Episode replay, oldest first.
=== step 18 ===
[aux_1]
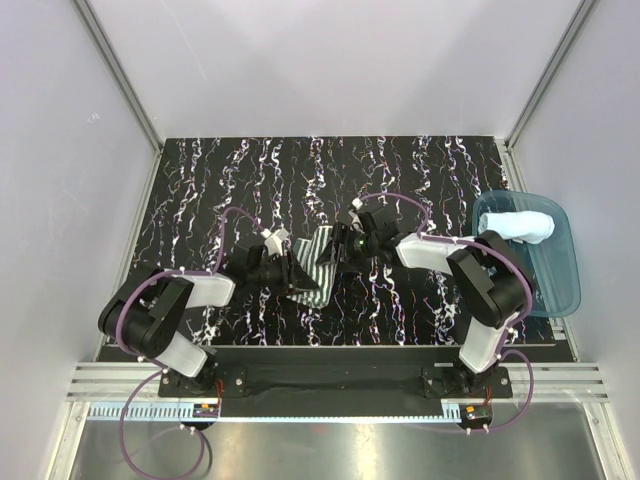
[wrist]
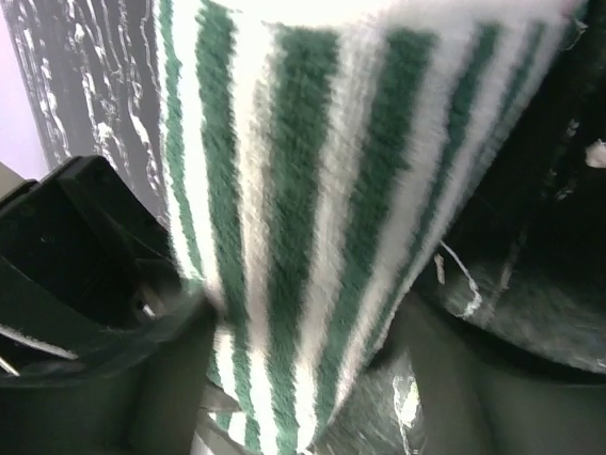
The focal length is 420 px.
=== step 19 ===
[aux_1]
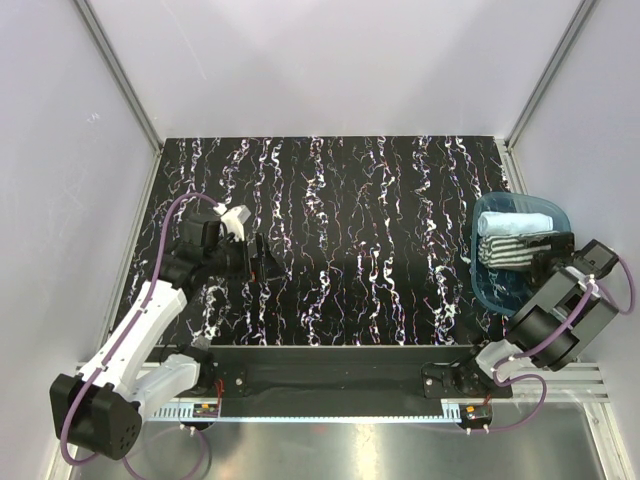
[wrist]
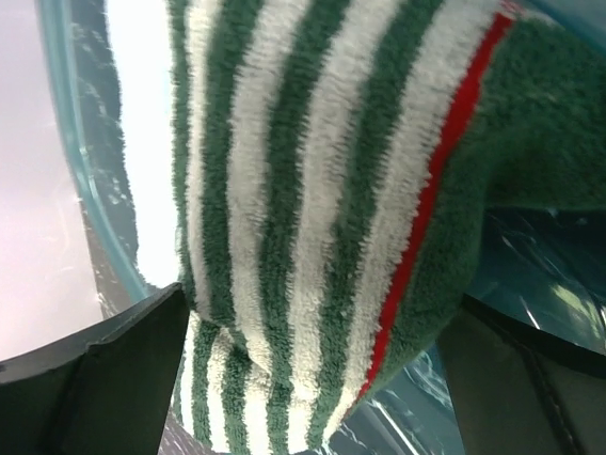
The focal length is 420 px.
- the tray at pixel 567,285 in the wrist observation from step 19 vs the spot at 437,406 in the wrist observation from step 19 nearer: The tray at pixel 567,285 in the wrist observation from step 19.
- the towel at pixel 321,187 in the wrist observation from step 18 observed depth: 8.5cm.
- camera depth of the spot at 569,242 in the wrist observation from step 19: 13.0cm.
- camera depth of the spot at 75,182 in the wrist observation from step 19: 59.7cm.
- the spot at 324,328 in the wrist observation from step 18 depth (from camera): 11.2cm.
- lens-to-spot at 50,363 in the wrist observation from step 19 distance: 7.9cm.
